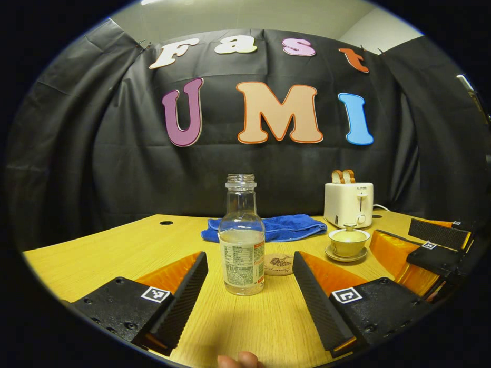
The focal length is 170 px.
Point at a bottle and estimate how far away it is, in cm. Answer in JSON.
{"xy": [241, 226], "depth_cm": 18.4}
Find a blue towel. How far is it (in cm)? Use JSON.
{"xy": [287, 227], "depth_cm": 45.9}
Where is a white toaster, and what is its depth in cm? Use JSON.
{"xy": [349, 197], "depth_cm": 42.6}
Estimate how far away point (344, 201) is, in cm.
43.5
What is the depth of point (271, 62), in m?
0.589
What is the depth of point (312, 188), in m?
0.626
